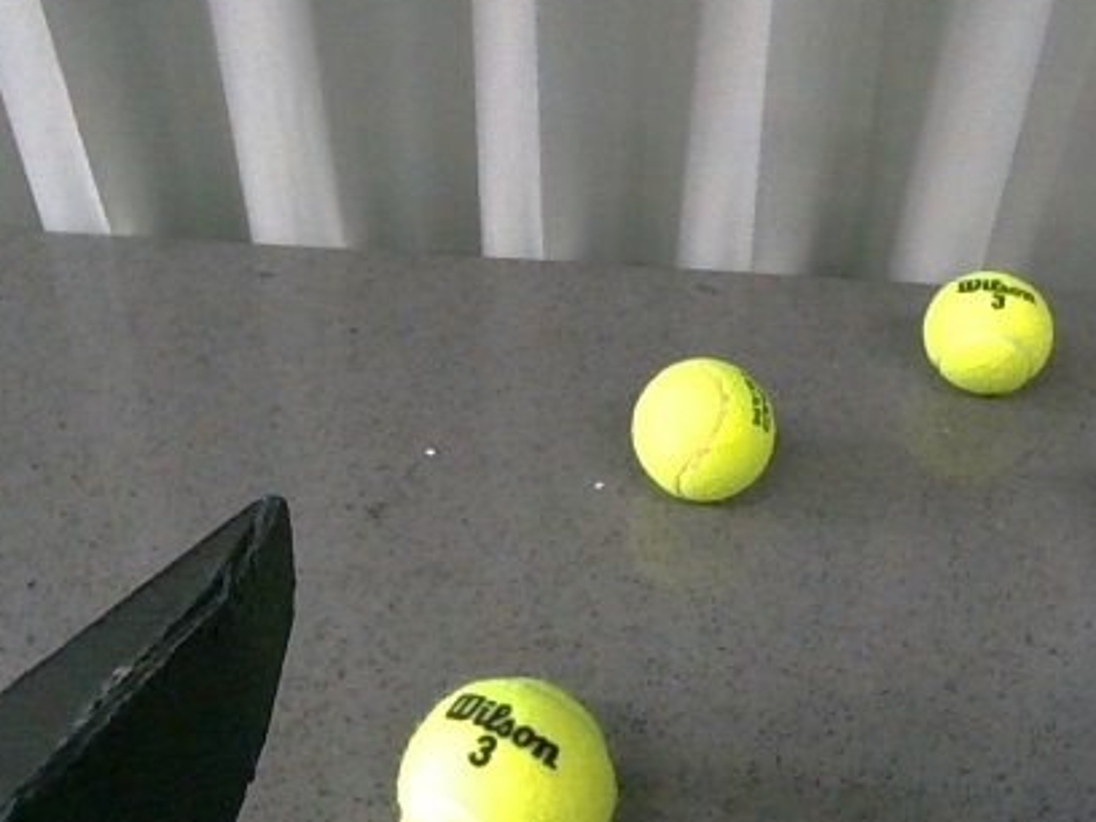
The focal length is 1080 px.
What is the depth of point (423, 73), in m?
0.663
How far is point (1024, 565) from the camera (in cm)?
48.3
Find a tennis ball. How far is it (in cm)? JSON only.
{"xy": [503, 772], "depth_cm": 31.3}
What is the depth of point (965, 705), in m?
0.413
